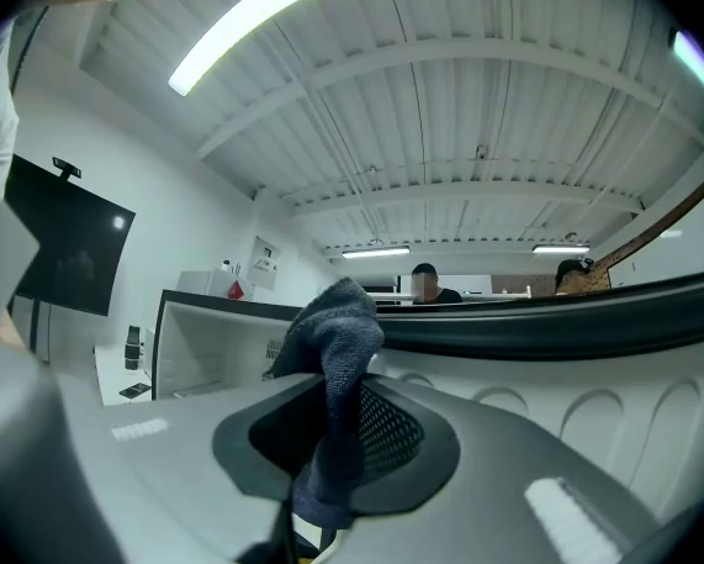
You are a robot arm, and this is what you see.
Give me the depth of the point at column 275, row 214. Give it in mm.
That's 2480 mm.

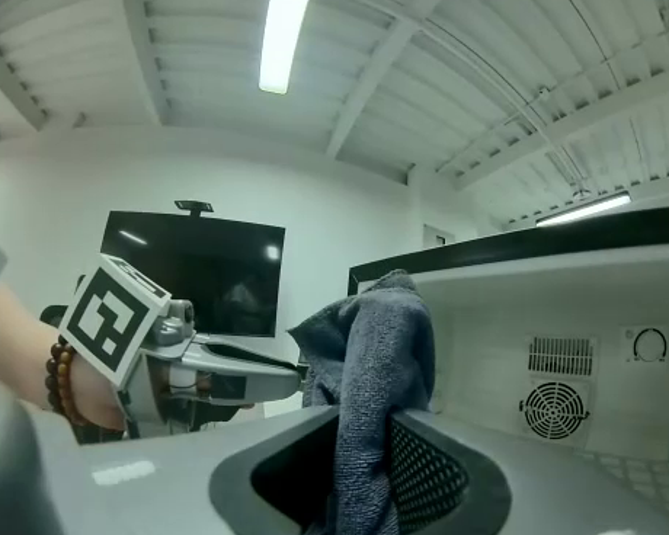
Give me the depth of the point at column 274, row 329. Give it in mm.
That's 1340 mm.

